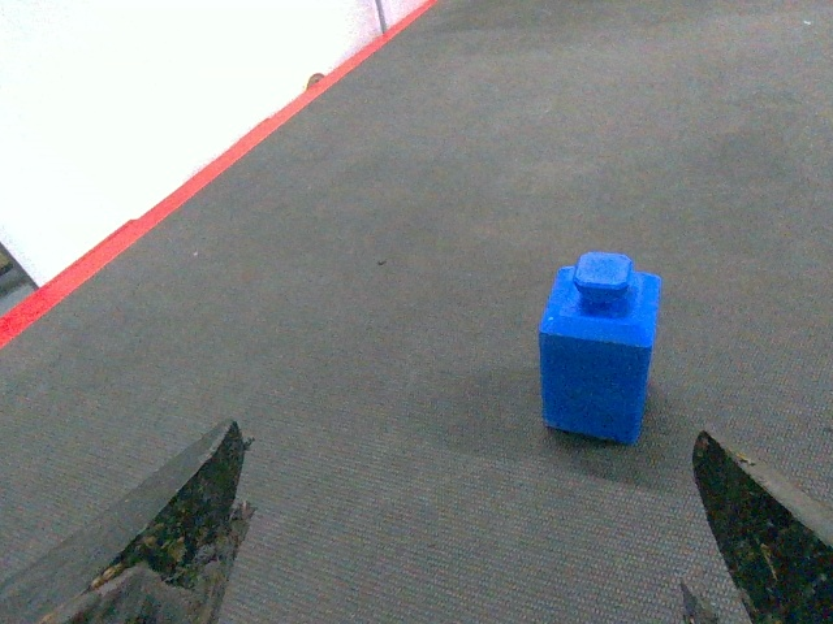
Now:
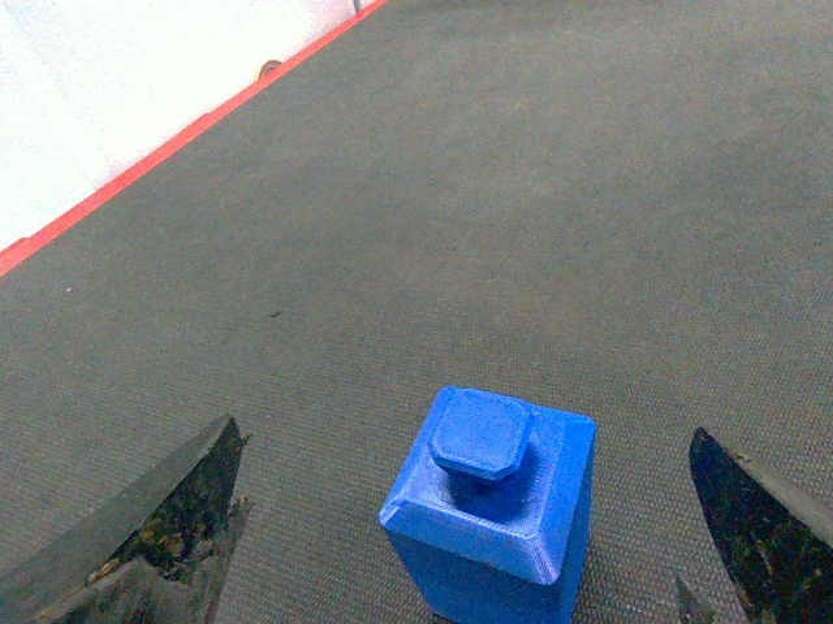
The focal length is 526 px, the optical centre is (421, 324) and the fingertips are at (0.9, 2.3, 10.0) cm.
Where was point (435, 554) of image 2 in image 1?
[573, 348]
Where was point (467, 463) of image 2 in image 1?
[599, 283]
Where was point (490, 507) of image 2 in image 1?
[607, 314]
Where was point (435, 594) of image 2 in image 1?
[557, 398]
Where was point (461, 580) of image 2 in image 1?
[583, 370]
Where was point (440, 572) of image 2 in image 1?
[571, 367]
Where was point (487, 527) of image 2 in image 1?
[607, 322]
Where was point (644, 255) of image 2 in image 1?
[665, 213]
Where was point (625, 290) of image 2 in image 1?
[654, 237]
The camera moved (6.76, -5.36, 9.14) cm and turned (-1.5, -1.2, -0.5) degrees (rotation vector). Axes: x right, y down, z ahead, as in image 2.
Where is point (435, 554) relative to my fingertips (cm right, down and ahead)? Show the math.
Same point in image 1: (573, 348)
Lens distortion: small
With the camera's turn undone = (573, 348) rotated by (1.5, 1.2, 0.5) degrees = (585, 336)
Shift in y = 336 − 554 = -218 px
Pixels from centre = 336 − 324 = 12 px
Depth = (focal length × move down − pixels from centre × move ahead) ÷ shift = (526 × (-5.36) − 12 × 9.14) ÷ (-218) = (-2819.36 − 109.68) ÷ (-218) = -2929.04 ÷ (-218) = 13.4 cm
Right of the camera = (x − centre x) × depth ÷ focal length = (435 − 421) × 13.4 ÷ 526 = 0.4 cm
Down from the camera = (y − centre y) × depth ÷ focal length = (554 − 324) × 13.4 ÷ 526 = 5.9 cm
Offset = (right, down, depth) − fingertips = (0.4, 5.9, 13.4) − (0.9, 2.3, 10.0) = (-0.5, 3.6, 3.4) cm
Between the fingers? no
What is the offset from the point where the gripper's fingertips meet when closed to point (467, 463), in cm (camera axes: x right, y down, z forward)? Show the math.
Same point in image 1: (599, 283)
Lens distortion: small
With the camera's turn undone = (599, 283) rotated by (1.5, 1.2, 0.5) degrees = (612, 270)
Shift in y = 270 − 463 = -193 px
Pixels from centre = 270 − 324 = -54 px
Depth = (focal length × move down − pixels from centre × move ahead) ÷ shift = (526 × (-5.36) − (-54) × 9.14) ÷ (-193) = (-2819.36 − (-493.56)) ÷ (-193) = -2325.8 ÷ (-193) = 12.1 cm
Right of the camera = (x − centre x) × depth ÷ focal length = (467 − 421) × 12.1 ÷ 526 = 1.1 cm
Down from the camera = (y − centre y) × depth ÷ focal length = (463 − 324) × 12.1 ÷ 526 = 3.2 cm
Offset = (right, down, depth) − fingertips = (1.1, 3.2, 12.1) − (0.9, 2.3, 10.0) = (0.2, 0.9, 2.1) cm
Between the fingers? no
